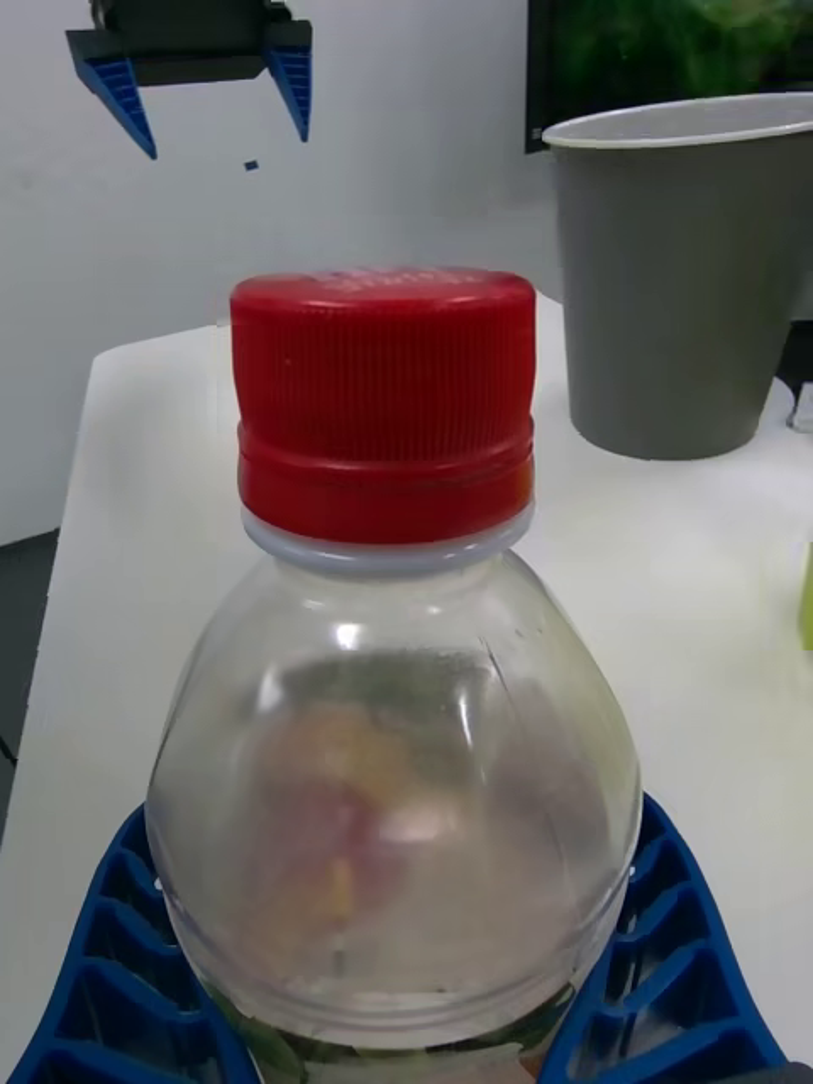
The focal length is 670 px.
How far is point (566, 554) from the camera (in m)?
0.459
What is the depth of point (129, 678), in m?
0.404
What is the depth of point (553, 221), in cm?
196.4
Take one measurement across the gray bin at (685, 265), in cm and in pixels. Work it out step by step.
Physical size ≈ 28.7 cm
Opposite edges: (677, 102), (710, 454)
Apparent size = √((710 − 677)² + (454 − 102)²) = 354 px
